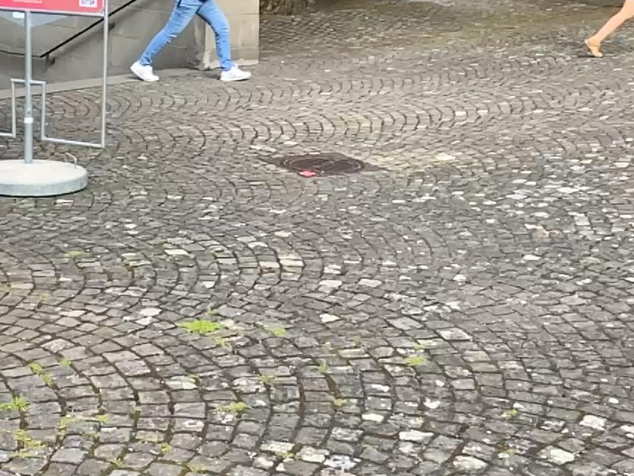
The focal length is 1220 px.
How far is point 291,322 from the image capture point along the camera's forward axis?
179 inches

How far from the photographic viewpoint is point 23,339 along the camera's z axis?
13.8ft

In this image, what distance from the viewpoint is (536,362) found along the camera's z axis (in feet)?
14.0

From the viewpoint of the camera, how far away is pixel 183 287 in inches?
192
